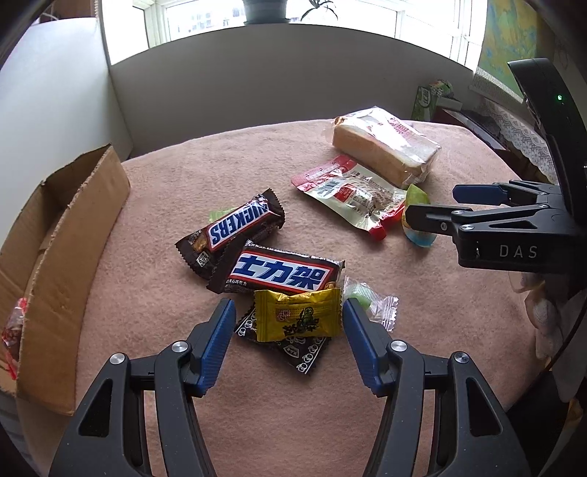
How far away does the spot at column 158, row 189 sit from the point where this was shot? Measure in cm.
Answer: It's about 21.4 centimetres away.
How far away does the spot at column 152, row 94 sit from the point where this was shot? Measure in cm.
Answer: It's about 48.9 centimetres away.
How far away does the spot at column 338, row 323 sit from the point where this was shot? Measure in cm.
Answer: It's about 11.6 centimetres away.
How far away does the spot at column 358, row 205 sit from the point where this was shot? Measure in cm.
Answer: It's about 17.6 centimetres away.
